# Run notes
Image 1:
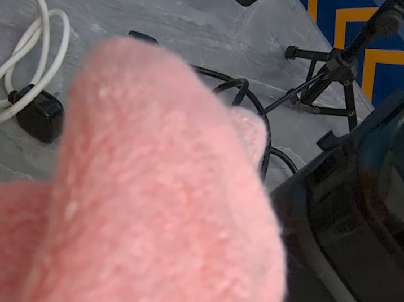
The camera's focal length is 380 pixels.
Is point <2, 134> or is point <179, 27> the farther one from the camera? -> Point <179, 27>.
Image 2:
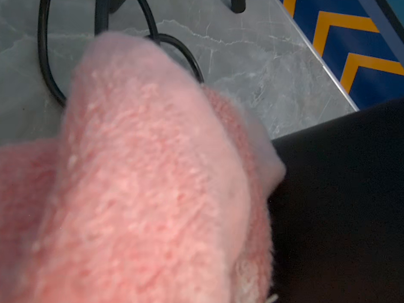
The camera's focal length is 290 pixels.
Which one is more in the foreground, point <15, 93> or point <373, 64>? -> Point <15, 93>.
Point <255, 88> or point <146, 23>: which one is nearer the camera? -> Point <146, 23>.
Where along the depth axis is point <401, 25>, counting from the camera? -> 45.5 cm.
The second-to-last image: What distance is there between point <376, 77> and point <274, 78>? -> 22.8 cm.
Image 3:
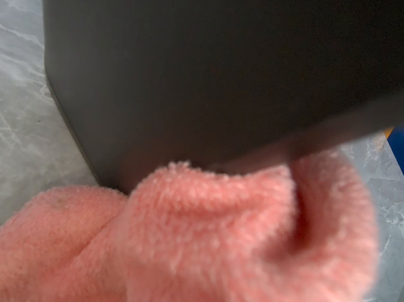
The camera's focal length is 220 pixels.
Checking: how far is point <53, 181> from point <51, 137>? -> 2.3 cm.
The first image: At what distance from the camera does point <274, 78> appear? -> 54.6 cm.
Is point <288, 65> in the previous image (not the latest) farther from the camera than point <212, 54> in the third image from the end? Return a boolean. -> False
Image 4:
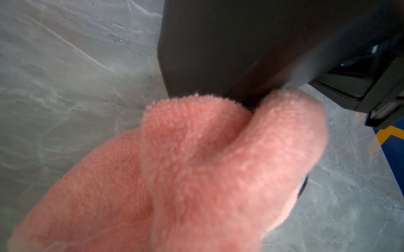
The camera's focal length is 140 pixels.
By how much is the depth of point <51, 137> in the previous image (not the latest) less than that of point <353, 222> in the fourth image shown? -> 9.5 cm.
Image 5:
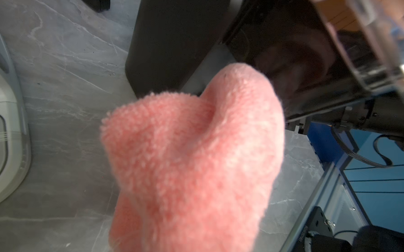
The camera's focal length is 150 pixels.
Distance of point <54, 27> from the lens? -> 19.9 cm.
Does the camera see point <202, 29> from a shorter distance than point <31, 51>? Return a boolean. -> True
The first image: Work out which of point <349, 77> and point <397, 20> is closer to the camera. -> Point <397, 20>.
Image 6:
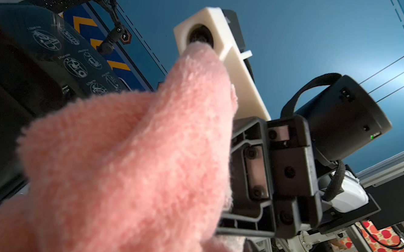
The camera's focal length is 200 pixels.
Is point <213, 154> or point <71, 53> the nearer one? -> Point <213, 154>.
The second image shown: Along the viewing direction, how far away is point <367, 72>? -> 51.7 cm.
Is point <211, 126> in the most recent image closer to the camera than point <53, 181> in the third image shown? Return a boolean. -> True
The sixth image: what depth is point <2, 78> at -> 19.2 cm.
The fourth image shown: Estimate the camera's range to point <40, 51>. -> 10.6 cm.
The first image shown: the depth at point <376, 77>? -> 67.7 cm.
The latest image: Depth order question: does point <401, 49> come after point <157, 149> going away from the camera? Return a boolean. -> True
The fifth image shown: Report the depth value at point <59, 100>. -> 17.9 cm.
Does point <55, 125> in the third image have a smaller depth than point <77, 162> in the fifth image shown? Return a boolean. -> True
